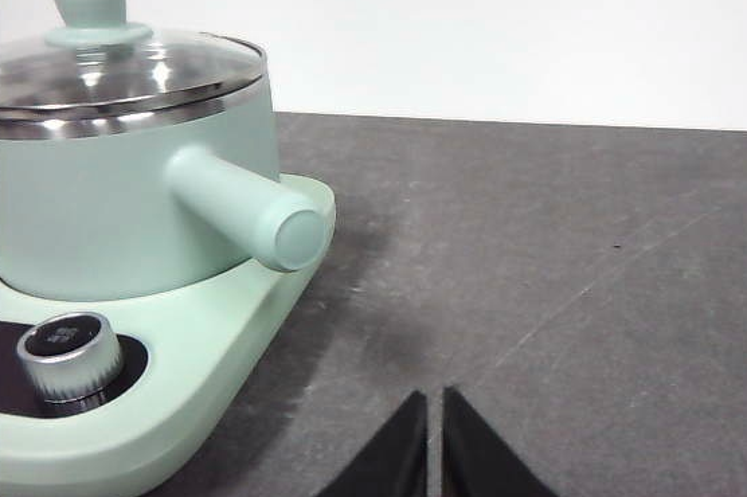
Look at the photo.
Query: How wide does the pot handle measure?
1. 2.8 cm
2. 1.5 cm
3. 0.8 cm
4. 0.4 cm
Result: 1.
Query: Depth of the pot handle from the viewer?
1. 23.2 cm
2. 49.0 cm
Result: 1.
